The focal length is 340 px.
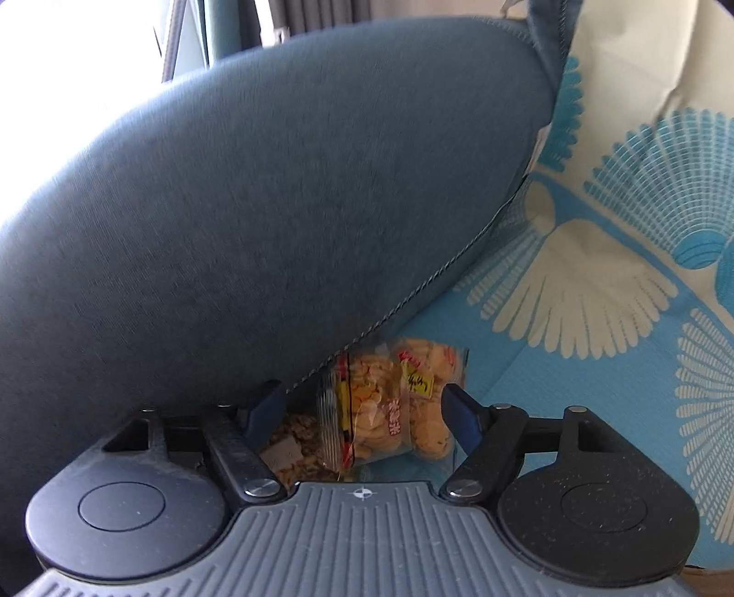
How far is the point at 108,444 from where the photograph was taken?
6.2cm

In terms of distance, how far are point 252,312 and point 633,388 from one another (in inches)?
10.61

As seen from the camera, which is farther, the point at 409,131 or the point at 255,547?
the point at 409,131

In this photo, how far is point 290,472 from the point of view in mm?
165

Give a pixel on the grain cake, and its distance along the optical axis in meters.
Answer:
[294,448], 0.173 meters

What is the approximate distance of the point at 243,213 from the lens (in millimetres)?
110

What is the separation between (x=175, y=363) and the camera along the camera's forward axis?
106 millimetres

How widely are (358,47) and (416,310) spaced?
0.18 meters

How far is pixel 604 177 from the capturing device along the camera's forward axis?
0.742 ft

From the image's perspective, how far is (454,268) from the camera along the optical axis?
0.25m

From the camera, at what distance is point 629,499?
4.2 centimetres

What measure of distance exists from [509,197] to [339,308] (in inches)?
7.80

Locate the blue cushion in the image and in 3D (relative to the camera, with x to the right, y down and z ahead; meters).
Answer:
(275,207), at (-0.032, -0.036, 0.116)

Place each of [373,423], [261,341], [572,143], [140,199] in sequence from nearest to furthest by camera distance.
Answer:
[140,199], [261,341], [373,423], [572,143]

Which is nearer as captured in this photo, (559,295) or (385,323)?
(385,323)

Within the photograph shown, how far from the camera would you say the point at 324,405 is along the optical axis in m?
0.17

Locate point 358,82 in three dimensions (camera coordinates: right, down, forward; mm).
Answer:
(-3, -106, 136)

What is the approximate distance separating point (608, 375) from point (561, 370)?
0.04 meters

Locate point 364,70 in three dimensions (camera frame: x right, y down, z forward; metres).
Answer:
(0.000, -0.117, 0.140)
